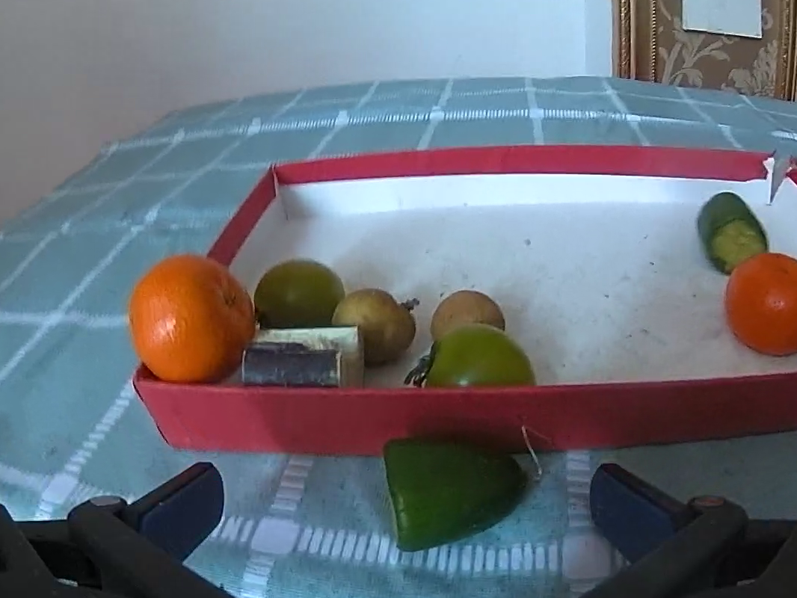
grip width for the green pepper wedge @ <449, 491>	26 millimetres.
depth of the tray	275 millimetres.
the small orange @ <191, 319> vs the green pepper wedge @ <449, 491> closest	The green pepper wedge.
